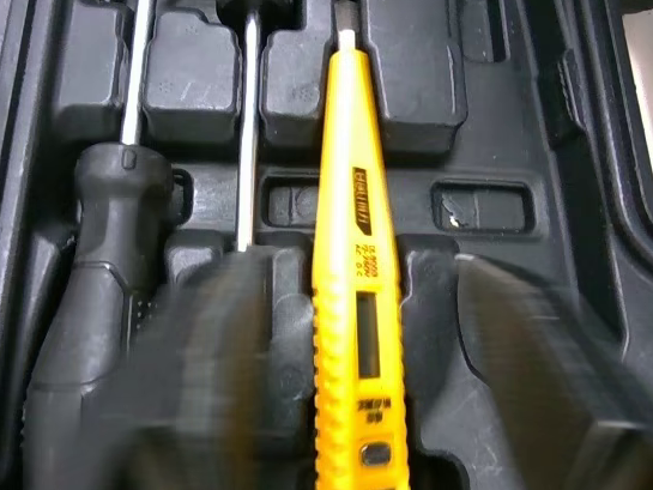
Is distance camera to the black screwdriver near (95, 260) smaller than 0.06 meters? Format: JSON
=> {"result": false}
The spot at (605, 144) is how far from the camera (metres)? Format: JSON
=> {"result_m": 0.112}
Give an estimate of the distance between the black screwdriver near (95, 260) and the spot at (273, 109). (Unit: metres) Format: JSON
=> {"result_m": 0.049}
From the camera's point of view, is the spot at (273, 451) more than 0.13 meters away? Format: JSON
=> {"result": false}
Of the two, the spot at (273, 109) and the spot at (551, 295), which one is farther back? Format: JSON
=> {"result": "spot at (273, 109)"}
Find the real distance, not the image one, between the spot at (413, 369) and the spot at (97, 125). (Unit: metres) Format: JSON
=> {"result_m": 0.090}
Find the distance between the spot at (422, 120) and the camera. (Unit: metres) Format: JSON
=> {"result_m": 0.108}
